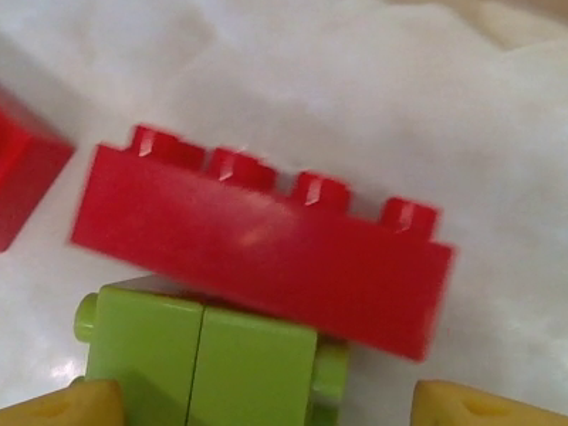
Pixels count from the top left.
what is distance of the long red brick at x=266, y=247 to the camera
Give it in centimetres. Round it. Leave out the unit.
9

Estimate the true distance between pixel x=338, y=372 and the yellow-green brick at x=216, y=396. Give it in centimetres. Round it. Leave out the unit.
2

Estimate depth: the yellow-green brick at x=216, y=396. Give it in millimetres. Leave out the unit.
91

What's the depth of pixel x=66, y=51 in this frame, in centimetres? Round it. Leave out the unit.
13

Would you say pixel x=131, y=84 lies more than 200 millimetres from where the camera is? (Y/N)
N.

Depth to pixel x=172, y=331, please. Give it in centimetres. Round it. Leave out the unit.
9

